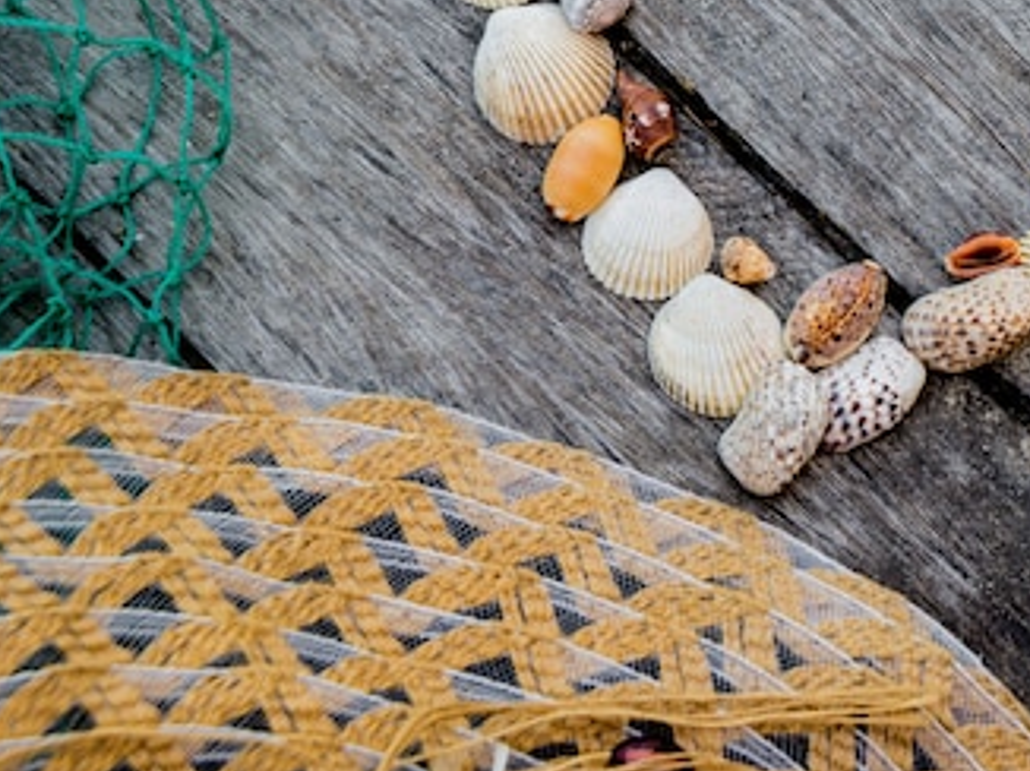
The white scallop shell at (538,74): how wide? 1.5 inches
